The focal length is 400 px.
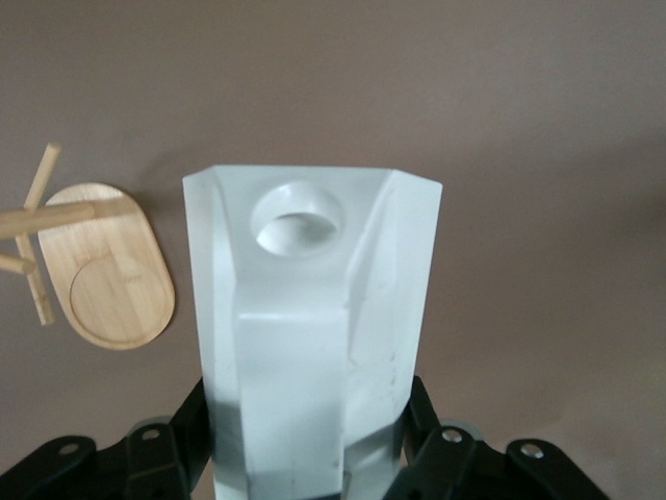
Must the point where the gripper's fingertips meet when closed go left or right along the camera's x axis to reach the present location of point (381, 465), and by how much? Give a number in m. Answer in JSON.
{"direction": "right", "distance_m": 0.025}

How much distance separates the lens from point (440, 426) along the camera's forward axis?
0.12 metres

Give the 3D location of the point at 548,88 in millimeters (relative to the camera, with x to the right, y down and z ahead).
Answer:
(301, -236, 567)

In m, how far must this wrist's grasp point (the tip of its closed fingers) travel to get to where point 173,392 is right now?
0.47

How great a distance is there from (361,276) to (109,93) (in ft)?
1.69

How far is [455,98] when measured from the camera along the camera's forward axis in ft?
1.80

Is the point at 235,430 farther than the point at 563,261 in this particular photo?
No

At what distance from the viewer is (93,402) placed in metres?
0.55

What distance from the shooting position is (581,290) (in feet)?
2.08

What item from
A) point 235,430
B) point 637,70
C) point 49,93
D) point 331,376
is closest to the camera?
point 331,376

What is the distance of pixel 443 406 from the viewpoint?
63.4 centimetres

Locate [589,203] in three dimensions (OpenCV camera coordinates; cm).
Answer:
(38.5, -7.7, 60.9)

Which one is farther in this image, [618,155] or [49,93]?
[618,155]

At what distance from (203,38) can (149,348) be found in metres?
0.41

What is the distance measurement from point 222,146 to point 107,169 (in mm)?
144

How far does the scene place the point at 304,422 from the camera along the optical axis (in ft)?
0.31

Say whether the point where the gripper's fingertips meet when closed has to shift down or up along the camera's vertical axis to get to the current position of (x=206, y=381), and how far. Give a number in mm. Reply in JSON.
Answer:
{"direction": "up", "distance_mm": 25}

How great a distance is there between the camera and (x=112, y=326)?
0.53m

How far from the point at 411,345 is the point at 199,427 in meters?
0.07

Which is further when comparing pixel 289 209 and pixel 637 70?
pixel 637 70

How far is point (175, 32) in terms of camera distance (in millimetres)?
483

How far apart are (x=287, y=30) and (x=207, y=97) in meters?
0.13

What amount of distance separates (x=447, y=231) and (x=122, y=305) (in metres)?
0.46

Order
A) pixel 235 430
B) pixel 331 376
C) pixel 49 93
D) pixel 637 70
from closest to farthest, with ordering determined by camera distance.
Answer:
pixel 331 376, pixel 235 430, pixel 49 93, pixel 637 70

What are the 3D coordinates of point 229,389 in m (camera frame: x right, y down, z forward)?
(-0.029, 0.037, 0.110)

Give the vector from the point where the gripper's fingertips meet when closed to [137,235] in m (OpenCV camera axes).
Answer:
(-0.241, -0.086, 0.344)

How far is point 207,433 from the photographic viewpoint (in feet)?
0.44
